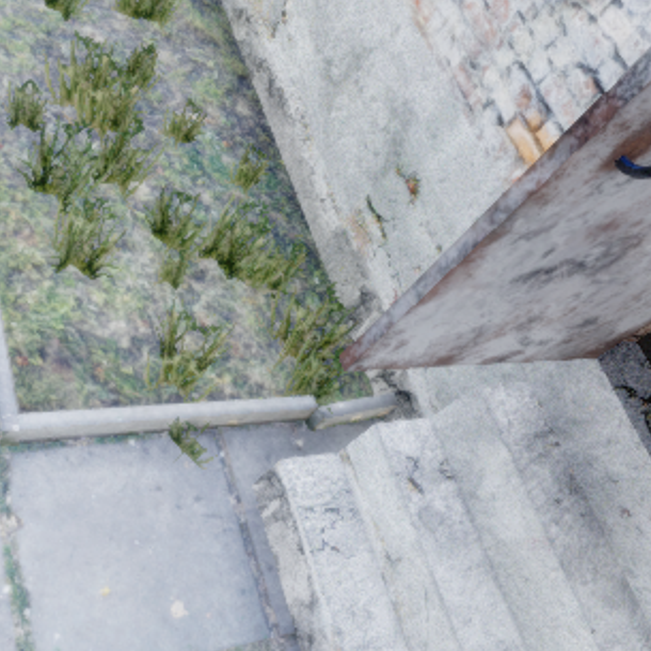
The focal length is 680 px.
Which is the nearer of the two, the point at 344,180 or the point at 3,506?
the point at 3,506

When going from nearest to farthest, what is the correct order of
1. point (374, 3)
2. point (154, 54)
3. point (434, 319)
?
1. point (434, 319)
2. point (374, 3)
3. point (154, 54)

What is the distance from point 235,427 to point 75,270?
1.10m

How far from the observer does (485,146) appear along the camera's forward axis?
3220 millimetres

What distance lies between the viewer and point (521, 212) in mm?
1614

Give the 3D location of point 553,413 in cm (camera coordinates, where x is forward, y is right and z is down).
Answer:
(290, 90, 37)

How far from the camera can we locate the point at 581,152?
1492mm

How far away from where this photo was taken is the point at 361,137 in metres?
3.90

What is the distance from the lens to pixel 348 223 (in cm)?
399

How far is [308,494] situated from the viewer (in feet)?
9.34

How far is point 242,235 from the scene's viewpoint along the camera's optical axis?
3.68 metres

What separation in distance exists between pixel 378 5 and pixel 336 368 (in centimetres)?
191

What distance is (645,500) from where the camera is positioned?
259cm

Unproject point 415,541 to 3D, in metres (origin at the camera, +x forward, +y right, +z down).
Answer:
(2.65, 0.34, 0.85)

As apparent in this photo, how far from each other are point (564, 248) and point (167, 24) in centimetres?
380

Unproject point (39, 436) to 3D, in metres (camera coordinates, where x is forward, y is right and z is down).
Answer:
(2.62, -1.17, 0.46)

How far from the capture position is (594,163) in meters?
1.54

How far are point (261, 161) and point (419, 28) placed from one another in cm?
127

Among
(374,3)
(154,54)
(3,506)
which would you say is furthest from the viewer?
(154,54)

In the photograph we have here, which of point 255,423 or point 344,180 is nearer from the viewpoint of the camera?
point 255,423

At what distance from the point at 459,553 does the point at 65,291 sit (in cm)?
210

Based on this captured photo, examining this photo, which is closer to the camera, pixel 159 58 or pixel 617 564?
pixel 617 564

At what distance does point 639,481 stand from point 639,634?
54 cm
